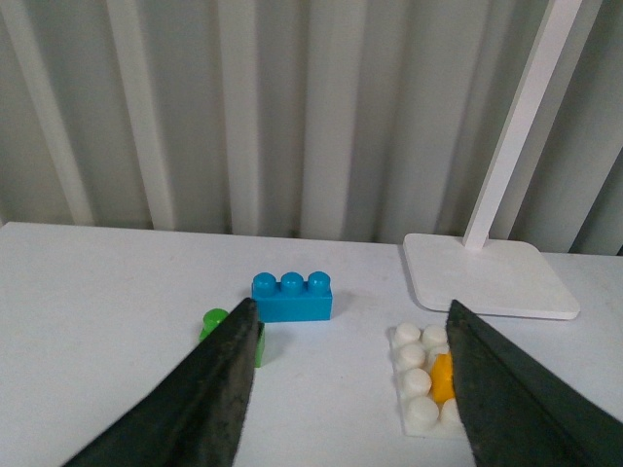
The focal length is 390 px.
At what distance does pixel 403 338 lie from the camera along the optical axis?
442 millimetres

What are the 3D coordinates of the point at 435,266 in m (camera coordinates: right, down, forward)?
(0.188, 0.040, 0.579)

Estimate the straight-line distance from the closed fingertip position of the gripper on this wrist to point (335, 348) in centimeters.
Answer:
36.9

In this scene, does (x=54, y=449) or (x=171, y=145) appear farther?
(x=171, y=145)

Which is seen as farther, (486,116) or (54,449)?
(486,116)

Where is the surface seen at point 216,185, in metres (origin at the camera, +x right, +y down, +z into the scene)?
(-0.164, -0.095, 0.685)

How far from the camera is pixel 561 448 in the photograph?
0.06 m

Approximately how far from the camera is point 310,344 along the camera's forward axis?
455 millimetres

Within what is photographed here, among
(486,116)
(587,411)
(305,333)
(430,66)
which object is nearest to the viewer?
(587,411)

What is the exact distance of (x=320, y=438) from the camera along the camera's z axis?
0.36m

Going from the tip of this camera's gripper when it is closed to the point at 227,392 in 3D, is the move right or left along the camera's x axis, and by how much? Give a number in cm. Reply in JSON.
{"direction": "left", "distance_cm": 2.6}

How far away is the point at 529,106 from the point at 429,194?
20.0cm

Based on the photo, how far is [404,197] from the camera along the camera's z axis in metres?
0.65

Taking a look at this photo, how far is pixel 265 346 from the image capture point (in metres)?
0.45

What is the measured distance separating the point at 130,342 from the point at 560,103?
2.119 ft

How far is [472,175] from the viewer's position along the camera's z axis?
2.148 ft

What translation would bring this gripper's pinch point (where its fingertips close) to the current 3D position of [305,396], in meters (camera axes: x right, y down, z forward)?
(-0.015, 0.143, 0.295)

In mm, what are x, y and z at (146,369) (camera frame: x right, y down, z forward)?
(-178, 142, 420)

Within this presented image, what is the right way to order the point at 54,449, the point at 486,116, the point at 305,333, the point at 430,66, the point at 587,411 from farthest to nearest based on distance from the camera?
the point at 486,116
the point at 430,66
the point at 305,333
the point at 54,449
the point at 587,411

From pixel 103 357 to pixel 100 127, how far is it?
386mm

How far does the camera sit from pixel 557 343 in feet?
1.61

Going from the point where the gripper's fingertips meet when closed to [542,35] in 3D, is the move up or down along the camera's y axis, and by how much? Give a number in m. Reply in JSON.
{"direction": "up", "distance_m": 0.249}

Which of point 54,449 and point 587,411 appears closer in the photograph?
point 587,411

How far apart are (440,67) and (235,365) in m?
0.57

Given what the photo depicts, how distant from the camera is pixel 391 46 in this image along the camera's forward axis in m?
0.55

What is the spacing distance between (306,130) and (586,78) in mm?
417

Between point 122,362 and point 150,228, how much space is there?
1.183 ft
